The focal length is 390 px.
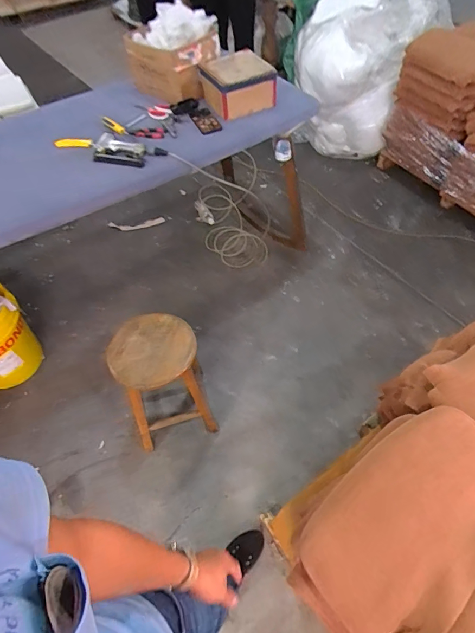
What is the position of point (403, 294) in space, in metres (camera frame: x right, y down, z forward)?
(0.778, -0.106, 1.828)

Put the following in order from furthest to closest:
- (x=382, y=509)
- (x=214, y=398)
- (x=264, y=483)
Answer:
(x=214, y=398)
(x=264, y=483)
(x=382, y=509)

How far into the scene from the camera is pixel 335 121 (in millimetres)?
2367

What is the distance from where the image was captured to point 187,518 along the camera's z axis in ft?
4.486

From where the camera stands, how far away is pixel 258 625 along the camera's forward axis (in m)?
1.126

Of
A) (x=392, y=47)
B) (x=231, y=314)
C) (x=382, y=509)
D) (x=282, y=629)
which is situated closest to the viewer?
(x=382, y=509)

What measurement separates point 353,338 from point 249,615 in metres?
1.052

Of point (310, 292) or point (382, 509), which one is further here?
point (310, 292)

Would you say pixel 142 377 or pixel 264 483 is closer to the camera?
pixel 142 377

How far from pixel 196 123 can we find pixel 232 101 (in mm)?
160

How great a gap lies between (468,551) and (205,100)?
1640 mm

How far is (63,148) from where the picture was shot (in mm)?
1505

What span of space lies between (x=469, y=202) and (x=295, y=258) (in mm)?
944

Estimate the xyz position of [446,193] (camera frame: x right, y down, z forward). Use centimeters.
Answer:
(113.7, -67.1, 211.6)

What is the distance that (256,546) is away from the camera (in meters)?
1.220

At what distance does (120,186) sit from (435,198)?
1731mm

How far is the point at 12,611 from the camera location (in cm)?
23.5

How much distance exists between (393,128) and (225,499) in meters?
2.114

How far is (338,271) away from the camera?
1978 millimetres

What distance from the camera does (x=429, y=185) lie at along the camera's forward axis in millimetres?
2203

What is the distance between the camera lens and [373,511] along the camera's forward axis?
2.345ft

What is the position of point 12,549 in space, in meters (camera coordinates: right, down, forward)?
(-0.151, 0.157, 0.261)

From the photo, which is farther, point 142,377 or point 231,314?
point 231,314
